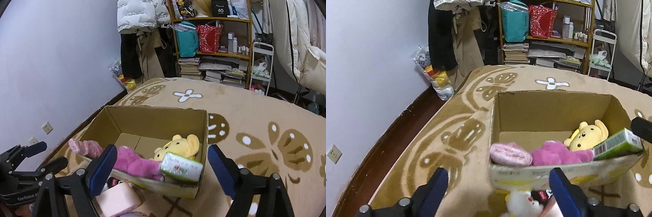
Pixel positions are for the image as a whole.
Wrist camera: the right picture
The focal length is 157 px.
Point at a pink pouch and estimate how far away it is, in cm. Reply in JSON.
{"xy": [510, 154], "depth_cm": 15.5}
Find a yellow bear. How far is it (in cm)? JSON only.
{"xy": [590, 135], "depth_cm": 26.0}
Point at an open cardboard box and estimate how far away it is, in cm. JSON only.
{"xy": [554, 112], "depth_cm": 29.4}
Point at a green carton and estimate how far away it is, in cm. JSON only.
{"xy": [619, 144], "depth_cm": 17.5}
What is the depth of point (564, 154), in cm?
22.4
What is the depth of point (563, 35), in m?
0.992
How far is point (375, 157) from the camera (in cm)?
81.0
